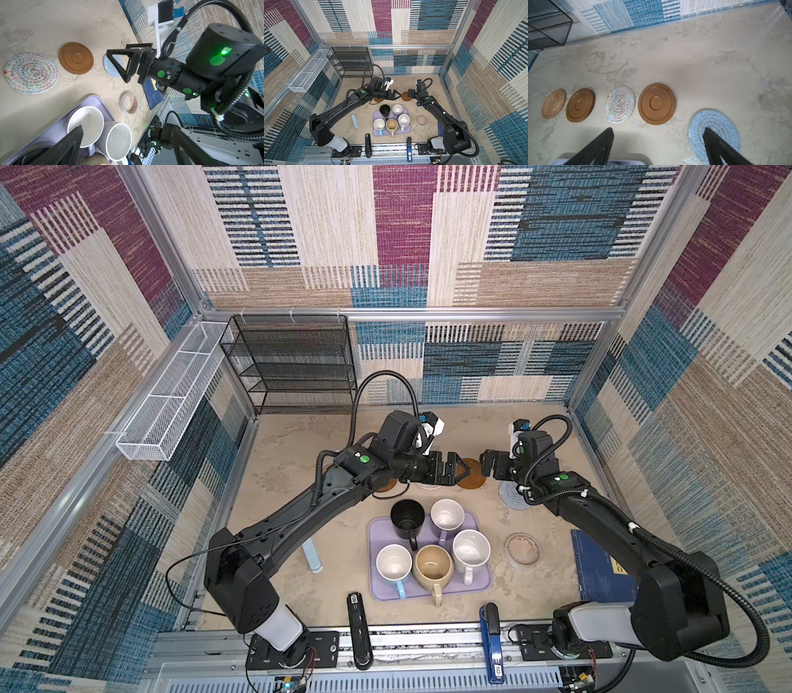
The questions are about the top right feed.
Prompt: In the approach direction, what's the distance between the fingertips and the woven blue-grey coaster at column 713, row 119? Round it. Answer in a sentence.
Response: Only counting the approach direction, the woven blue-grey coaster at column 713, row 119 is forward of the fingertip plane by 9 cm.

Prompt: Compute the depth of the lacy coaster at column 619, row 104 in camera coordinates. Round it. Answer in a sentence.
Response: The estimated depth of the lacy coaster at column 619, row 104 from the camera is 29 cm.

Prompt: From the jaws, how far left or right is the woven blue-grey coaster at column 713, row 119? Round it. Answer in a sentence.
Response: To be in line with the woven blue-grey coaster at column 713, row 119, the fingertips should slide 13 cm right.

Prompt: Estimate how far the lacy coaster at column 619, row 104 sits to the left or right of the gripper tips. Round it. Answer in a sentence.
Response: The arm's lateral step to align the jaws with the lacy coaster at column 619, row 104 is 12 cm left.

